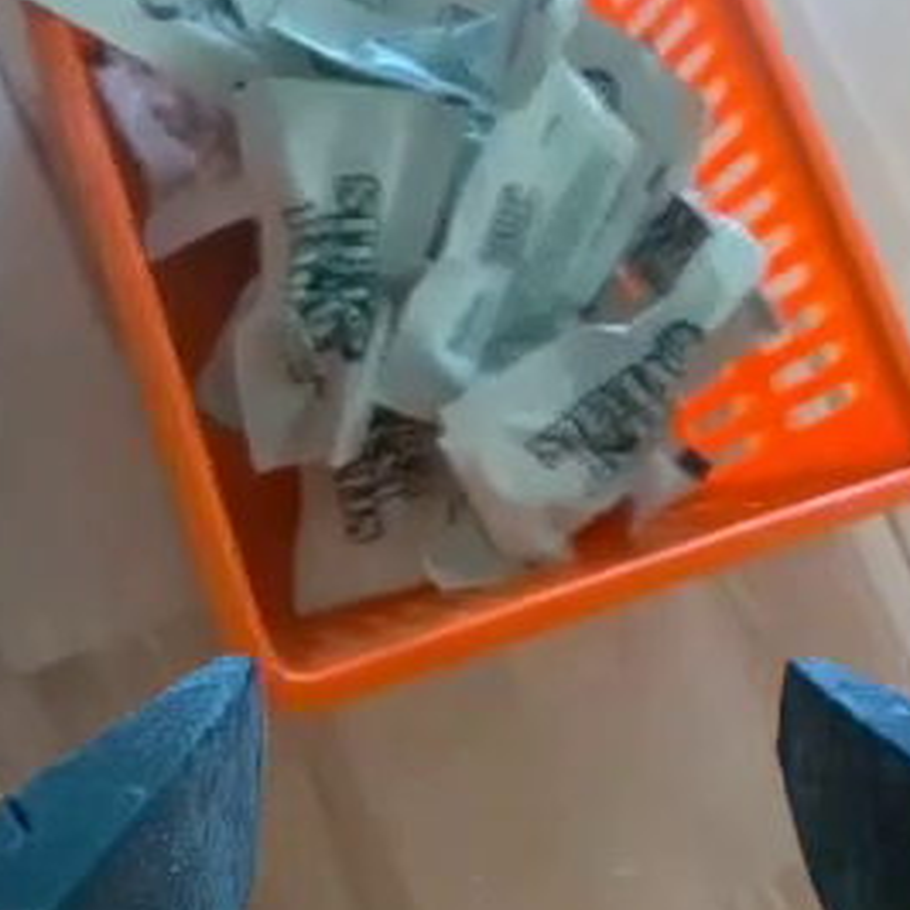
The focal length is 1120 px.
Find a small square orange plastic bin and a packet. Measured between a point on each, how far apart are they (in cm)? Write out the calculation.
Small square orange plastic bin: pixel (819, 425), depth ≈ 18.5 cm
Packet: pixel (350, 169), depth ≈ 16.6 cm
Gap in the image plane ≈ 8.5 cm
Depth gap = 18.5 − 16.6 = 1.9 cm
Straight-line distance = √(gap in the image plane² + depth gap²) = √(8.5² + 1.9²) = 8.7 cm
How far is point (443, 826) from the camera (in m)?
0.19
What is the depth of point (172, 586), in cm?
19.1
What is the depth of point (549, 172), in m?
0.17
